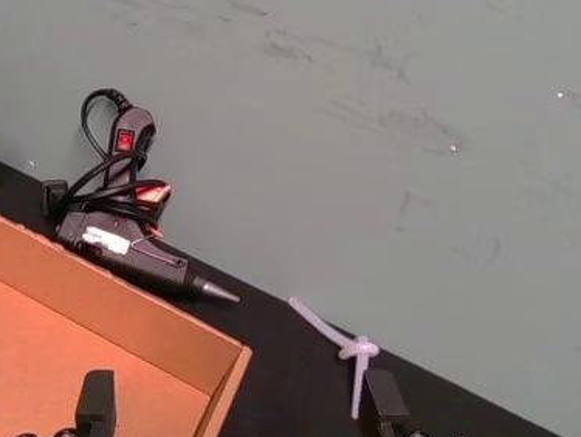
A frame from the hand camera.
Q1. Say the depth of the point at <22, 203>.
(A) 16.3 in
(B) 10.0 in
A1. (A)

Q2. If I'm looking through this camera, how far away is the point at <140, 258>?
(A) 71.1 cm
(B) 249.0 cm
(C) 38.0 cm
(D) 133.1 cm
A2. (C)

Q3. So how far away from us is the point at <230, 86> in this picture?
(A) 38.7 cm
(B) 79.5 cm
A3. (A)

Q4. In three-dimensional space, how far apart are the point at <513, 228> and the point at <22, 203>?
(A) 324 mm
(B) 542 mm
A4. (A)

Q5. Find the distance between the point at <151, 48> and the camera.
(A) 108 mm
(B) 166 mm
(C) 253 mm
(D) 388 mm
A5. (D)

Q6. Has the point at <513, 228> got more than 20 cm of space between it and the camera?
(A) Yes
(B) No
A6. (A)

